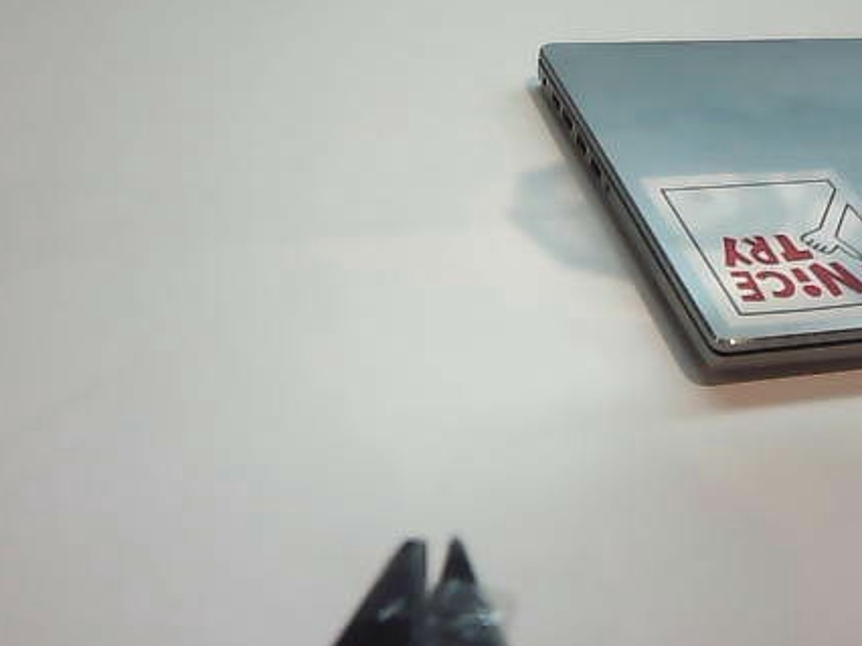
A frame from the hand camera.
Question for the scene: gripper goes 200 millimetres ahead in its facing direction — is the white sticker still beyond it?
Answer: Yes.
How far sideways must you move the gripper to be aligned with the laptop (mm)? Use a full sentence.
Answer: Laterally, the laptop lies away from the gripper tips by 134 millimetres right.
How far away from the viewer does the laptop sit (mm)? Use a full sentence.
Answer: Along the camera's viewing axis, the laptop is 378 millimetres out.
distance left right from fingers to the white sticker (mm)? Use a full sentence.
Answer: The horizontal offset in the image from the tool tip to the white sticker is 107 millimetres right.
